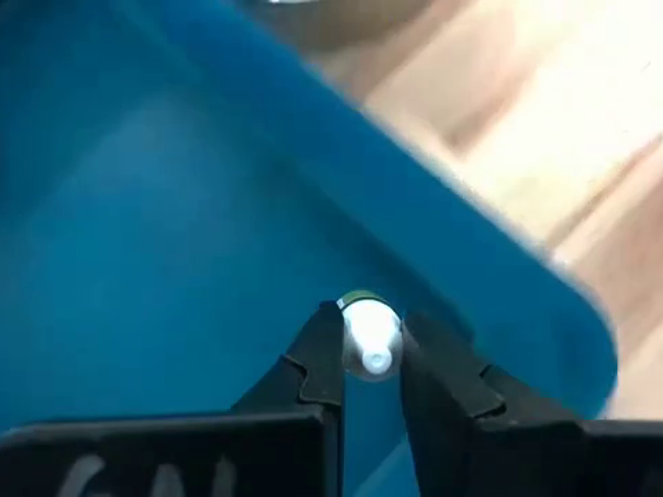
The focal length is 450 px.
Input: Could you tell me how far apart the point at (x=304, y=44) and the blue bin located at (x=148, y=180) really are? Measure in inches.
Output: 3.1 inches
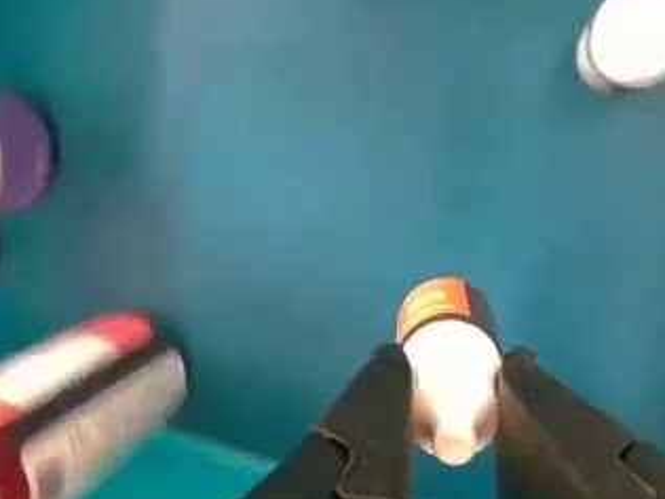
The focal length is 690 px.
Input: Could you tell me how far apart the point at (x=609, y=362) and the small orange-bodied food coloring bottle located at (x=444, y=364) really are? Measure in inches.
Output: 3.6 inches
